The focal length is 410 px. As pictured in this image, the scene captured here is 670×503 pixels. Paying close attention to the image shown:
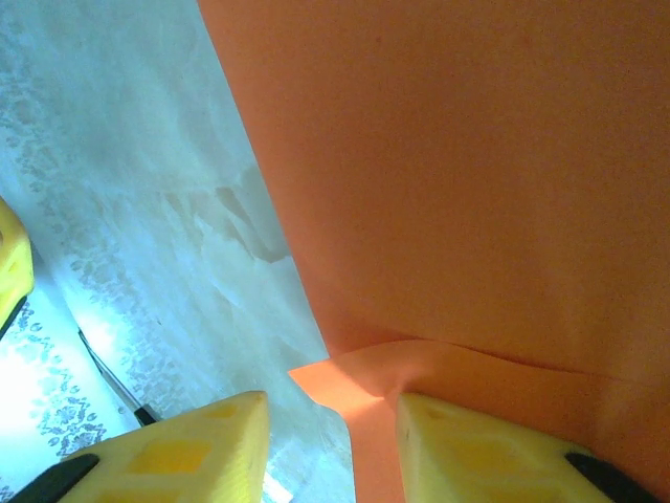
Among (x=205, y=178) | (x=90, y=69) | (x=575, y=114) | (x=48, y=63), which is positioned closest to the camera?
(x=575, y=114)

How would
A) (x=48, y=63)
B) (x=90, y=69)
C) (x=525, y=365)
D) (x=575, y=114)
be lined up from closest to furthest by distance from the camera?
(x=575, y=114) < (x=525, y=365) < (x=90, y=69) < (x=48, y=63)

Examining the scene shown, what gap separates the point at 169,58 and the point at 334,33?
2.19 inches

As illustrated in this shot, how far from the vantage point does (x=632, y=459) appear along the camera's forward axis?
0.196ft

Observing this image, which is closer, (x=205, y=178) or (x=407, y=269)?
(x=407, y=269)

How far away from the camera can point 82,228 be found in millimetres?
264

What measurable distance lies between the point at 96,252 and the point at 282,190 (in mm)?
222

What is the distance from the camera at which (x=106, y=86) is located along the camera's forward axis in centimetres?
13.4

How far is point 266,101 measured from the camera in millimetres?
81

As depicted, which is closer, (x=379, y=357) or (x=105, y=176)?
(x=379, y=357)

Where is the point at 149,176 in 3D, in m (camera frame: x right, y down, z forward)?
(-0.065, -0.028, 0.142)

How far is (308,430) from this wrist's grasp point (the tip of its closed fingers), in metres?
0.059

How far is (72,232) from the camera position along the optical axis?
11.52 inches

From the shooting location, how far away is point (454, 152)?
5.8 cm

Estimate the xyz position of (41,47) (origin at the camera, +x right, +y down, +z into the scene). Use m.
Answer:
(-0.116, -0.082, 0.161)

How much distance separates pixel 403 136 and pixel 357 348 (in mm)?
52

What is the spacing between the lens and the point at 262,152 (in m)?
0.090

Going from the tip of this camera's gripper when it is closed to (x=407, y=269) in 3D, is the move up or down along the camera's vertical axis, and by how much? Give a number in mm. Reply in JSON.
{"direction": "up", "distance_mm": 33}

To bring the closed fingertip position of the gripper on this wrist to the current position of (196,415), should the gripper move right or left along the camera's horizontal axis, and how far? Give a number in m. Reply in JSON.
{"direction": "left", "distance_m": 0.027}

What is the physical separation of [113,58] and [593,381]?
0.142m

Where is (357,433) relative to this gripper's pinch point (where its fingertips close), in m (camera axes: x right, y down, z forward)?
(0.005, 0.009, 0.009)

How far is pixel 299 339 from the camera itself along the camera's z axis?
0.118 m

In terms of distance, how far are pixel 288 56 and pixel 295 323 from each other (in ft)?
0.226

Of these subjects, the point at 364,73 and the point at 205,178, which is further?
the point at 205,178

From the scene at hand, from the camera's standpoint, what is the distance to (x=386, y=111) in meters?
0.063

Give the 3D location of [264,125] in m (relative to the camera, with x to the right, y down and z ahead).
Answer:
(-0.015, -0.027, 0.085)

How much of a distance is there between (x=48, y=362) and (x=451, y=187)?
696 mm
